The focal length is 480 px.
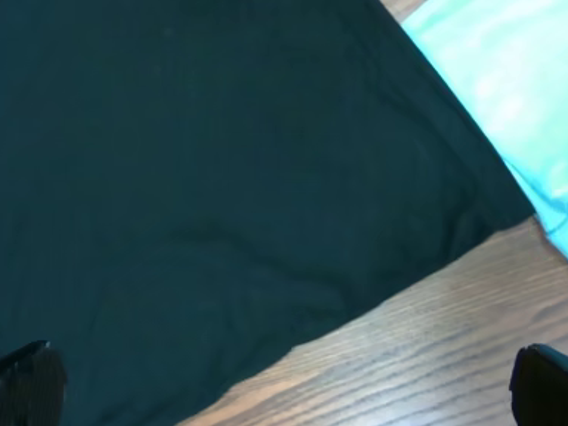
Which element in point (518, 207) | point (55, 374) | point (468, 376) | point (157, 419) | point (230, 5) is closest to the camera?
point (55, 374)

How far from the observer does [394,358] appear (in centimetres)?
33.5

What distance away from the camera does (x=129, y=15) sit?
0.379 metres

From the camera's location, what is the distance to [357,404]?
34.4cm

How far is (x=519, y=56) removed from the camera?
11.57 inches

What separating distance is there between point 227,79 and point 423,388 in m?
0.261

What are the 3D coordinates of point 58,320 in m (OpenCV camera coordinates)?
(-0.191, 0.090, 0.409)

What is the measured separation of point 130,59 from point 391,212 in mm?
237

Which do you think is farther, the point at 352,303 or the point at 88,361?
the point at 88,361

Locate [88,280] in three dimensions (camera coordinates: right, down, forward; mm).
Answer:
(-162, 55, 400)

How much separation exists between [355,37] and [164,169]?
175mm

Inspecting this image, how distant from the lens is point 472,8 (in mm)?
301

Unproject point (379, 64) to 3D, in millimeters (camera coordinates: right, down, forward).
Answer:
(66, -102, 325)

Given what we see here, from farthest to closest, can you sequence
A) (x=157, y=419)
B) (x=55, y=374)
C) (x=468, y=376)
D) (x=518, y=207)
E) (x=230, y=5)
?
(x=157, y=419), (x=230, y=5), (x=468, y=376), (x=518, y=207), (x=55, y=374)

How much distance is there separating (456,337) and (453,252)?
0.189 feet

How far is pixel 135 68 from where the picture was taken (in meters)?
0.379

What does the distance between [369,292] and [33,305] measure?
0.287 m

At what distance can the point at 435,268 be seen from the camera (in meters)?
0.324

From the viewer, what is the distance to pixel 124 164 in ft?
1.265

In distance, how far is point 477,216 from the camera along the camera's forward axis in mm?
313

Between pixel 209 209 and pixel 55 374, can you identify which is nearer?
pixel 55 374
